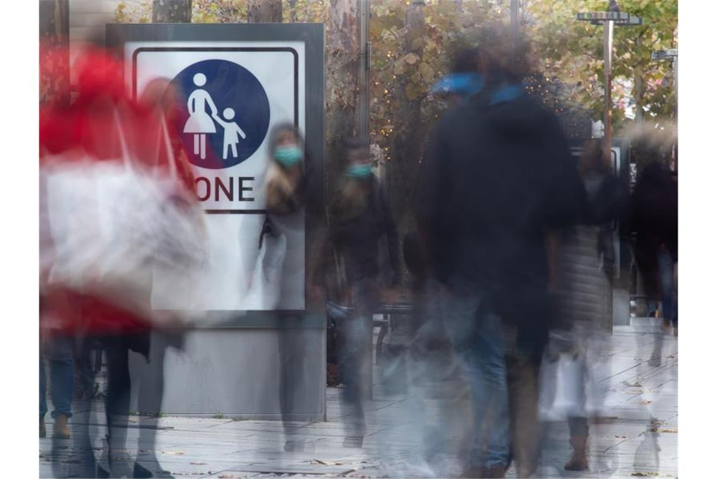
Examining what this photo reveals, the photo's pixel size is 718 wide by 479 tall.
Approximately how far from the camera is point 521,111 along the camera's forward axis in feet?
38.7

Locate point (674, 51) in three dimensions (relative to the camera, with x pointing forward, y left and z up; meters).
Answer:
(55.53, -6.99, 4.15)

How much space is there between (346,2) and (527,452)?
2109 cm

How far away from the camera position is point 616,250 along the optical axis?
25.5 meters

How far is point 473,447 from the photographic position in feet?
40.5

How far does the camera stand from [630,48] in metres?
59.2

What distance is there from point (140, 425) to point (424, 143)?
40.6 meters

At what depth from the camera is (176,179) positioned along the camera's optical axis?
1141 cm

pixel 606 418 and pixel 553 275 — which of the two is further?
pixel 606 418

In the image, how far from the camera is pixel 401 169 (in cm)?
5941

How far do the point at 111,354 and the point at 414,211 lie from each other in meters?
1.68

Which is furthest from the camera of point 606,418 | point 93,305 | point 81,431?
point 606,418

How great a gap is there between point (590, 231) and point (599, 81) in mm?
53216

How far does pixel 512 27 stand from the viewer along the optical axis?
45.0 m

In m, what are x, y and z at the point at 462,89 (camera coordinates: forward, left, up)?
(12.00, -0.50, 0.72)

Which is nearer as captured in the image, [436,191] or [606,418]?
[436,191]

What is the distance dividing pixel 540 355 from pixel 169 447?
269 cm

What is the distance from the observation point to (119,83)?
11.7 meters

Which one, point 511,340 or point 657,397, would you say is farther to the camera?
point 657,397

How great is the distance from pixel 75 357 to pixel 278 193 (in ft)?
10.1

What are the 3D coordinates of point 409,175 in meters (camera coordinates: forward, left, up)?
(57.31, -1.15, 1.46)

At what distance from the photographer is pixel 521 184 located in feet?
38.3

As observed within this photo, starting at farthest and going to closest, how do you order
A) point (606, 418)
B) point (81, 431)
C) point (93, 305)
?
point (606, 418) > point (81, 431) > point (93, 305)
